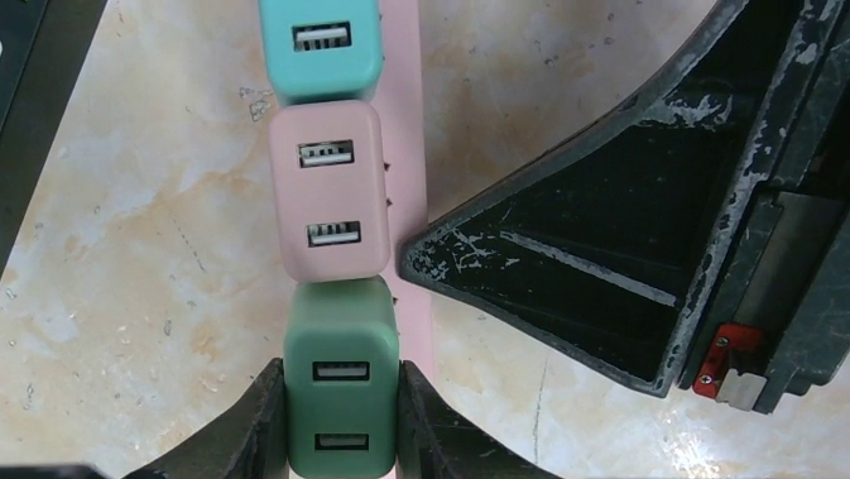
[INFO] longest extent of the green plug at <341, 424>: 4.6 cm.
[INFO] the pink plug at <329, 190> width estimate: 2.5 cm.
[INFO] estimated width of the green plug at <341, 424>: 2.5 cm.
[INFO] estimated depth of the pink plug at <329, 190>: 12.3 cm.
[INFO] the pink plug at <329, 190> overall length: 3.9 cm.
